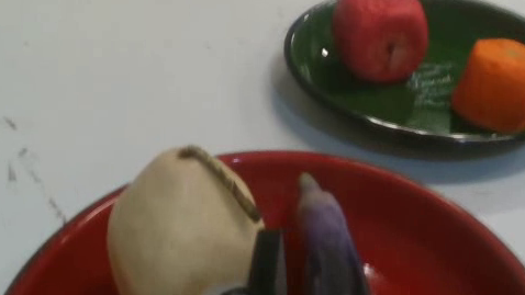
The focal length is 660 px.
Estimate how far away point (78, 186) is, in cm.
39.6
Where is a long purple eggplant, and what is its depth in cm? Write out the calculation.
Position in the image: (337, 285)
Edge pixels: (307, 264), (357, 254)
Apparent size = √((357 − 307)² + (264 − 254)²) = 51 px
True size ≈ 2.4 cm
Distance from the camera = focal length × true size / apparent size = 660 × 2.4 / 51 = 31.1 cm
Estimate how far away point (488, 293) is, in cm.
32.4
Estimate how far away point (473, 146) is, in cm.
45.0
